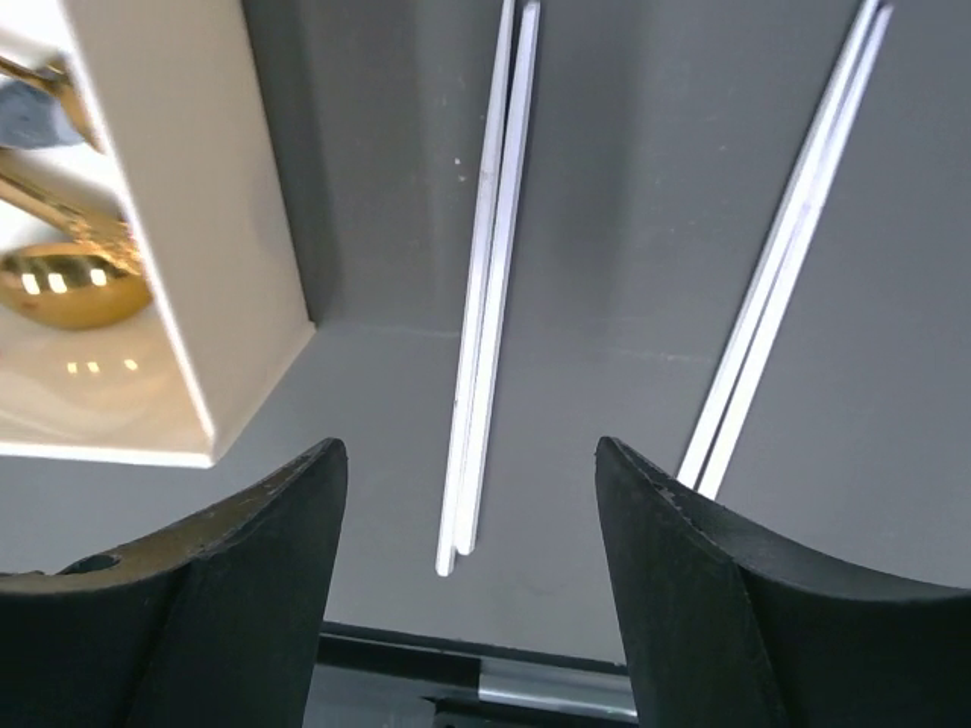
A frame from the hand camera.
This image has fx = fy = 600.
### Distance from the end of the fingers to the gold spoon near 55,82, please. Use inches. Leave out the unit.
6.7

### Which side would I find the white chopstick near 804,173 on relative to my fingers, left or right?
right

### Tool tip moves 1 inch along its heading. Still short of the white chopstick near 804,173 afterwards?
Yes

